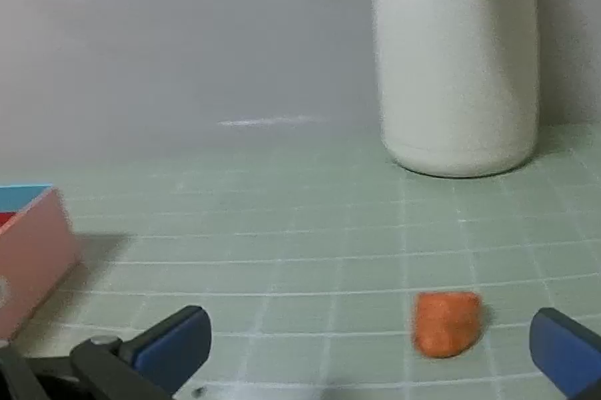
In reality, the larger of the white jug at (437, 68) and the orange scrap at (444, 317) is the white jug.
the white jug at (437, 68) is the destination; in depth from the camera, the orange scrap at (444, 317) goes farther
Along the image's vertical axis, the orange scrap at (444, 317) is displaced from the white jug at (437, 68) in this direction: down.
